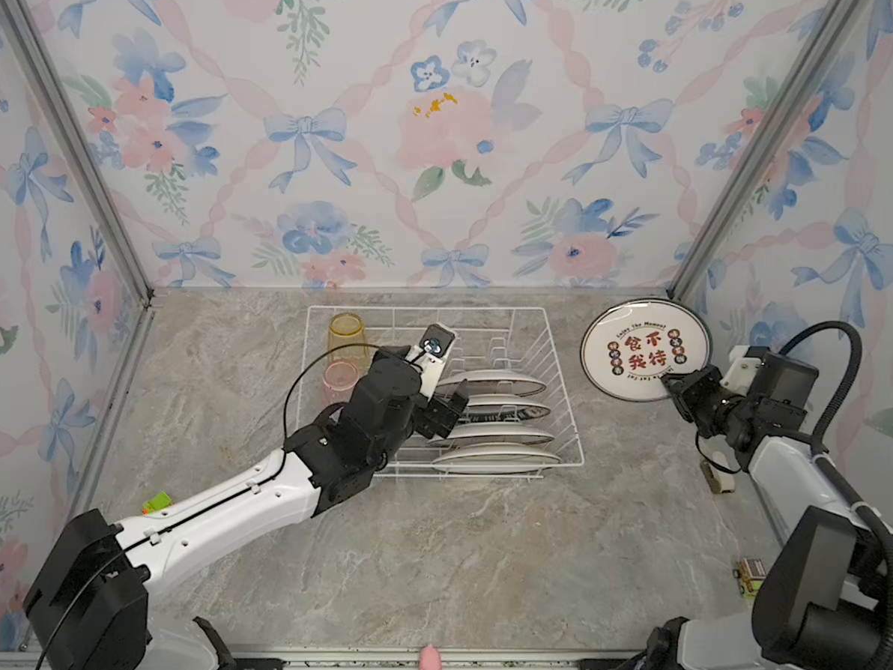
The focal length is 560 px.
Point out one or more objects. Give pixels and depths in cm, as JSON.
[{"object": "pink pig toy on rail", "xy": [431, 663], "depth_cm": 76.7}]
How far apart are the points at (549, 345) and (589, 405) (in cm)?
15.5
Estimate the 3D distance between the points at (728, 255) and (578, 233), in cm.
28.9
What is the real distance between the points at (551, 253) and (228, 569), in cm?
87.6
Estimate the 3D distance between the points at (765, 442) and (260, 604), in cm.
69.6
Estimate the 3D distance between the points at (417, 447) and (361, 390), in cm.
46.0
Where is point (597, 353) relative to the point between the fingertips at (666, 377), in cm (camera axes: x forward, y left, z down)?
7.5, 8.1, -3.8
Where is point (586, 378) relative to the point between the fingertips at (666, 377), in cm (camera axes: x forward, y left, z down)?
4.5, 11.2, 0.3
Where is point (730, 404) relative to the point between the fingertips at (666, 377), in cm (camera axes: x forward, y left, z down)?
-14.5, -1.1, 2.9
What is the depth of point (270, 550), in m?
0.876
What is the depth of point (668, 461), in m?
0.977
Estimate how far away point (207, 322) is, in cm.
117.7
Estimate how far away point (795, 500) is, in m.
0.537
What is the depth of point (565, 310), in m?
1.203
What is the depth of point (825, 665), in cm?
44.0
